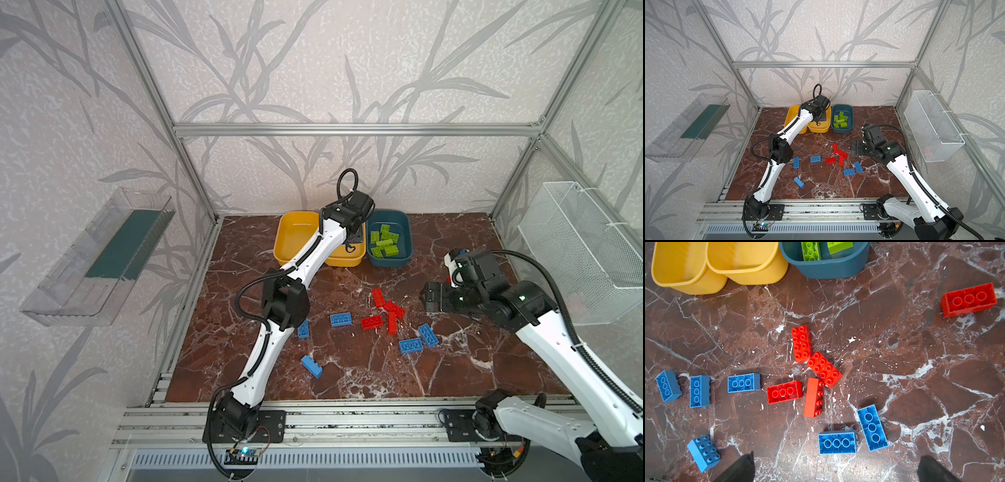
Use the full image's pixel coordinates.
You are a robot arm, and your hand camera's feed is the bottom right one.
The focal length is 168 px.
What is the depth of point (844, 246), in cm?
32.6
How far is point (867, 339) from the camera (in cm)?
31.0
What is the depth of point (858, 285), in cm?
32.4
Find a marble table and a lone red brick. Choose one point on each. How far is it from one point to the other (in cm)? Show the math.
Marble table: pixel (937, 384), depth ≈ 27.5 cm
Lone red brick: pixel (969, 299), depth ≈ 26.2 cm
Offset in the image plane ≈ 13.3 cm
Depth offset = 27.5 − 26.2 = 1.3 cm
Straight-line distance = √(offset in the image plane² + depth offset²) = √(13.3² + 1.3²) = 13.4 cm
